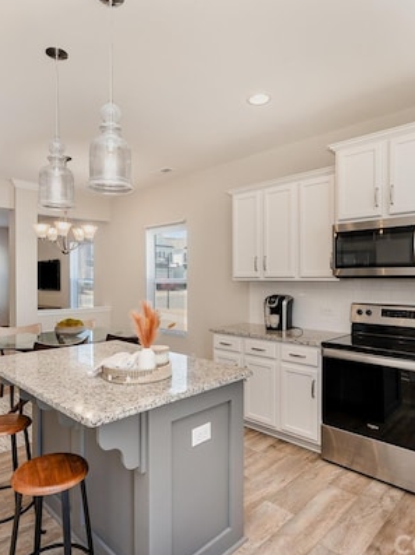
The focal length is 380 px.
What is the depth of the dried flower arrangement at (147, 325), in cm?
180.8
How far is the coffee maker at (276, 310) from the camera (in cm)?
366.0
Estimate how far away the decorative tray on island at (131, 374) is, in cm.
174.8
